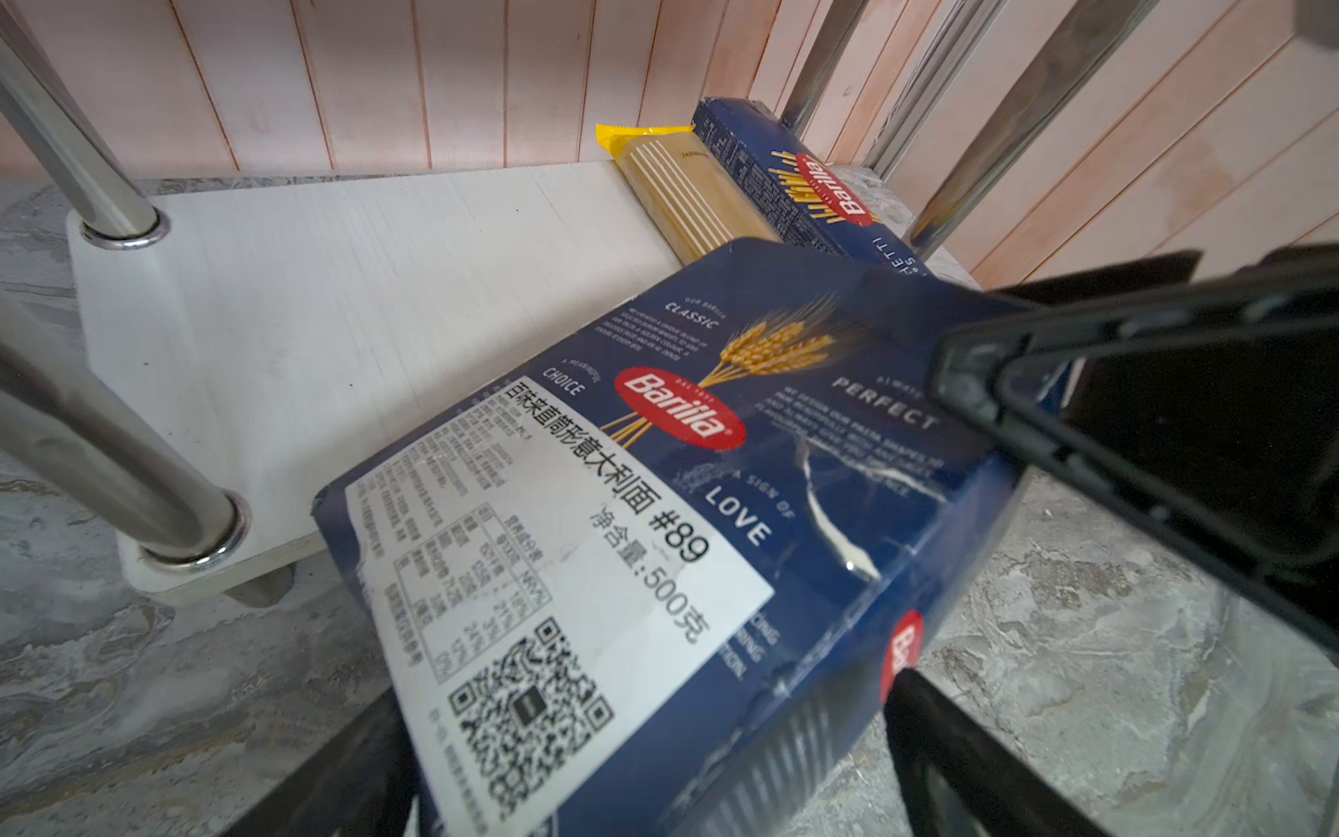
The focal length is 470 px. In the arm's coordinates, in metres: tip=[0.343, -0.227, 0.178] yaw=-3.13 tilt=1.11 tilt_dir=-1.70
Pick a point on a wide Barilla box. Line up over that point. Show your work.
Wide Barilla box: pixel (667, 545)
Going straight down, the gripper lands at: (652, 703)
Gap right in the picture ≈ -0.001 m
Gap up in the picture ≈ 0.027 m
Picture right, in the arm's axes = (cos(yaw), sin(yaw)) = (cos(-3.13), sin(-3.13)) = (-1.000, -0.012)
Picture up, in the arm's axes = (-sin(yaw), cos(yaw)) = (0.012, -1.000)
Move = gap right × picture right + gap up × picture up = -0.001 × (-1.000, -0.012) + 0.027 × (0.012, -1.000) = (0.001, -0.027) m
Goal = tip + move = (0.343, -0.227) + (0.001, -0.027) = (0.344, -0.254) m
Length of the move = √(0.001² + (-0.027)²) = 0.027 m
Already lined up (within 0.02 m)? 0.027 ≥ 0.02, so no
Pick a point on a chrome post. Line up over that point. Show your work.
Chrome post: pixel (123, 222)
Going straight down, the gripper lands at: (652, 703)
Gap right in the picture ≈ -0.229 m
Gap up in the picture ≈ 0.188 m
Picture right, in the arm's axes = (cos(yaw), sin(yaw)) = (cos(-3.13), sin(-3.13)) = (-1.000, -0.012)
Picture up, in the arm's axes = (-sin(yaw), cos(yaw)) = (0.012, -1.000)
Move = gap right × picture right + gap up × picture up = -0.229 × (-1.000, -0.012) + 0.188 × (0.012, -1.000) = (0.231, -0.185) m
Goal = tip + move = (0.343, -0.227) + (0.231, -0.185) = (0.574, -0.412) m
Length of the move = √(0.231² + (-0.185)²) = 0.296 m
Already lined up (within 0.02 m)? 0.296 ≥ 0.02, so no
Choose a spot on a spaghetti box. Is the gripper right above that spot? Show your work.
Spaghetti box: pixel (816, 213)
Going straight down, the gripper lands at: (652, 703)
Gap right in the picture ≈ 0.144 m
Gap up in the picture ≈ 0.316 m
Picture right, in the arm's axes = (cos(yaw), sin(yaw)) = (cos(-3.13), sin(-3.13)) = (-1.000, -0.012)
Picture up, in the arm's axes = (-sin(yaw), cos(yaw)) = (0.012, -1.000)
Move = gap right × picture right + gap up × picture up = 0.144 × (-1.000, -0.012) + 0.316 × (0.012, -1.000) = (-0.140, -0.318) m
Goal = tip + move = (0.343, -0.227) + (-0.140, -0.318) = (0.203, -0.545) m
Length of the move = √((-0.140)² + (-0.318)²) = 0.347 m
Lined up (within 0.02 m)? 0.347 ≥ 0.02, so no
